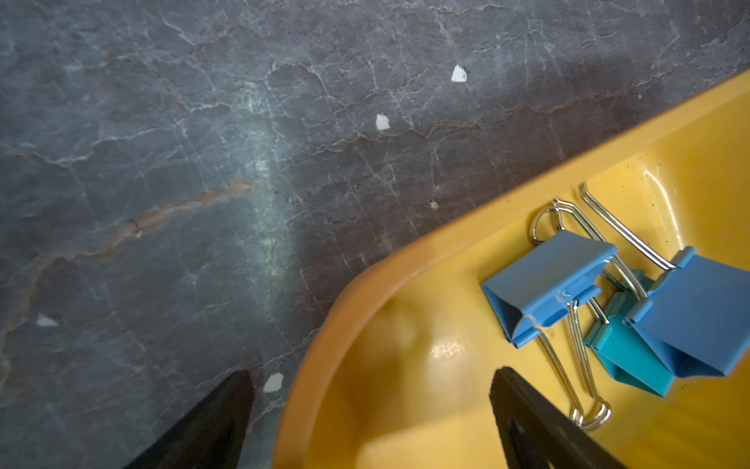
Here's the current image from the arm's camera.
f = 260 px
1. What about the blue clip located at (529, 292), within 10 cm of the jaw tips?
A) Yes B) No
A)
